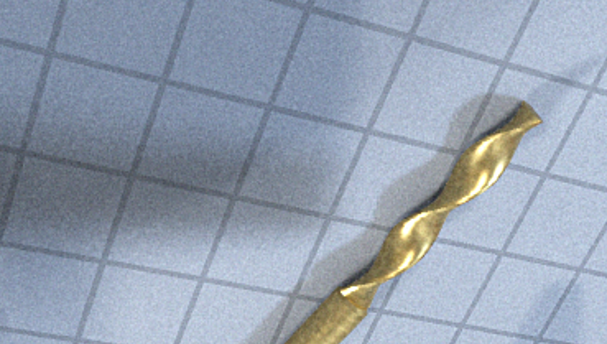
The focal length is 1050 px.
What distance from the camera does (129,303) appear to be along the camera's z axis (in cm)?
16.2

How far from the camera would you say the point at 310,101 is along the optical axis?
149 mm

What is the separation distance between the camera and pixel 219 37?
0.464 feet

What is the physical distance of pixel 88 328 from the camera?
0.163m

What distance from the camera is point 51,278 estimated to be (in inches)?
6.16

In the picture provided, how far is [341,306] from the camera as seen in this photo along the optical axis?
16.3 cm

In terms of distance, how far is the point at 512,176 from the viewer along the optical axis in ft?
0.537
